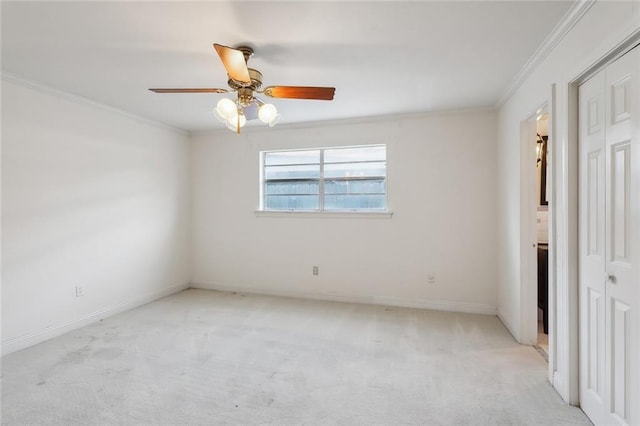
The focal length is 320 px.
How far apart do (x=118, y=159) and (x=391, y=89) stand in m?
3.22

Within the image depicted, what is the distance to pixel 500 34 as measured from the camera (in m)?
2.11

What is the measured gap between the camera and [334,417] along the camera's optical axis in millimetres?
1917

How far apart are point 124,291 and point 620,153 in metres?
4.70

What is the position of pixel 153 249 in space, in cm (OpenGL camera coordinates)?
(-226, -50, -430)

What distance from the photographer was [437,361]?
2.59m

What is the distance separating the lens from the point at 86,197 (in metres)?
3.42

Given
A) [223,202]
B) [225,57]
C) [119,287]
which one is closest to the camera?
[225,57]

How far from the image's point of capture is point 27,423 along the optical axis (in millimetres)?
1872

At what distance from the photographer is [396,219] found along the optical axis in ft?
13.2

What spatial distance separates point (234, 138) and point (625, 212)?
4.35 m

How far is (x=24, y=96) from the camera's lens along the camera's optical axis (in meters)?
2.86

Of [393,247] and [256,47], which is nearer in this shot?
[256,47]

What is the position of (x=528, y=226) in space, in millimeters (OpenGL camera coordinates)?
(1902, -123, -2885)

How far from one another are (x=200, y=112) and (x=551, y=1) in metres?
3.44

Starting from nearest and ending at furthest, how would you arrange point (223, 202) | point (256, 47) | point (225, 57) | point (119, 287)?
1. point (225, 57)
2. point (256, 47)
3. point (119, 287)
4. point (223, 202)

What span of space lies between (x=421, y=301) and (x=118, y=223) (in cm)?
381

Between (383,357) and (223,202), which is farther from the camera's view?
(223,202)

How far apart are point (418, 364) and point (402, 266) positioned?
62.8 inches

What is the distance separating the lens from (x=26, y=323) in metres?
2.89

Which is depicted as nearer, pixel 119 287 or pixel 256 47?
pixel 256 47

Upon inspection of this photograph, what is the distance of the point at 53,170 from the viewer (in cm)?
310

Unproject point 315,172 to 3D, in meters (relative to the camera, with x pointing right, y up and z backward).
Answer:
(-0.06, 0.58, -4.50)
